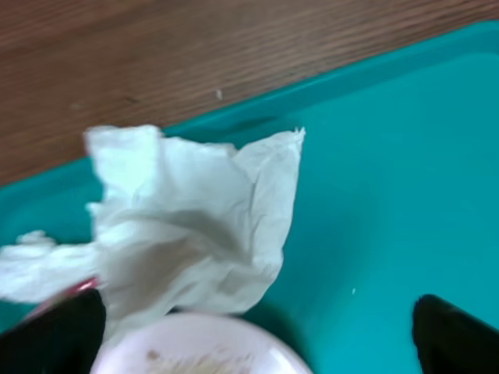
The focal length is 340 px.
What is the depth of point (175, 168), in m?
0.210
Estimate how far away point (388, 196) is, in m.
0.233
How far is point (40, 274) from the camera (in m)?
0.214
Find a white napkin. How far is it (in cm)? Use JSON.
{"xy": [191, 216], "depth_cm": 22.1}
